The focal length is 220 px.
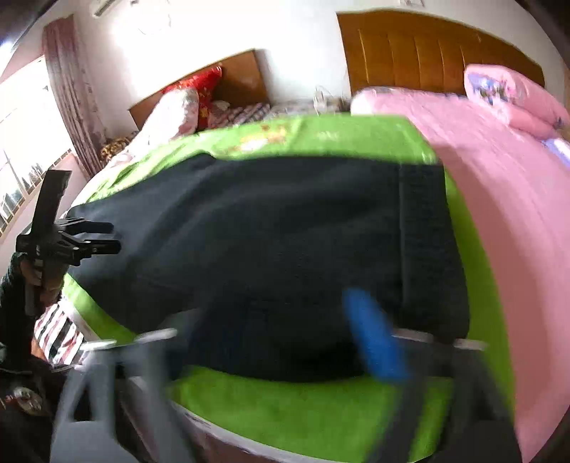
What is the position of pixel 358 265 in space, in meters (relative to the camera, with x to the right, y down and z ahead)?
(0.047, 0.019, 0.138)

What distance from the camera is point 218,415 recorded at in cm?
10.9

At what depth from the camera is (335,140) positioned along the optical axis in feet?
1.144

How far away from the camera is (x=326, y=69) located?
119.2 cm

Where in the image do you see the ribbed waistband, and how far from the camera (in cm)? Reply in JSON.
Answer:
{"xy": [423, 242], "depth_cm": 12.6}

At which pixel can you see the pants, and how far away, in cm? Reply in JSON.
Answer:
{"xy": [267, 249], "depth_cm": 17.3}

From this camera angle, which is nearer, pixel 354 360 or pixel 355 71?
pixel 354 360

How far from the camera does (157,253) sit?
206 millimetres

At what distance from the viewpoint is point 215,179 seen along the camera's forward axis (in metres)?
0.278

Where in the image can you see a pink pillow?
(513, 93)

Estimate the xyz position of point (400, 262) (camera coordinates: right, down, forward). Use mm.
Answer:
(72, 16, 125)

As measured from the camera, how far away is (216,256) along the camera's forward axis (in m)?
0.181

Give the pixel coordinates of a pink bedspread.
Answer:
[499,177]

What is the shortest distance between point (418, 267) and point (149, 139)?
1.712 m

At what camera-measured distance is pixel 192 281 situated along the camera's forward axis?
17.0 centimetres

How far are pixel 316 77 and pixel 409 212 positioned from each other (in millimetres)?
1571

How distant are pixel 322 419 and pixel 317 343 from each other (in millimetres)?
53

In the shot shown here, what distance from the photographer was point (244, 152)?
38.8 cm

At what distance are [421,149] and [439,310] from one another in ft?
0.982

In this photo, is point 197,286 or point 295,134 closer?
point 197,286

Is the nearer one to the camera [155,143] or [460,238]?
[460,238]
